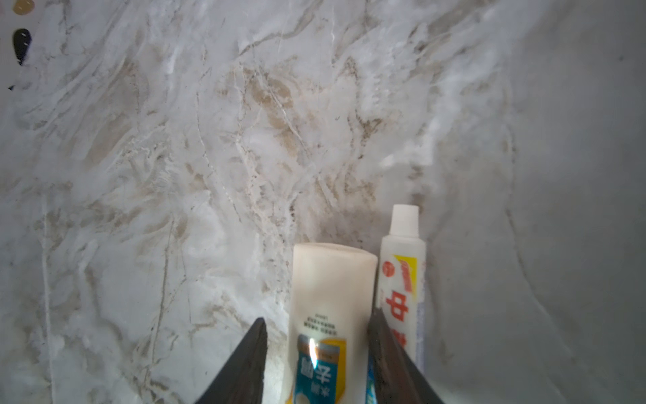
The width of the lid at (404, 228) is 12 mm.
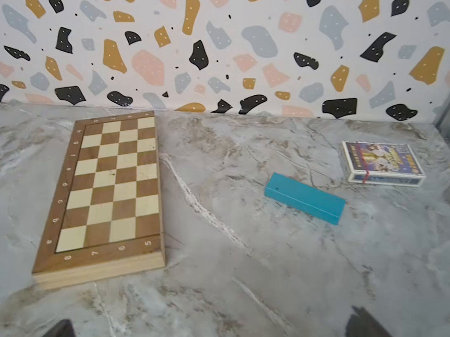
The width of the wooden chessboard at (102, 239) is 123 mm.
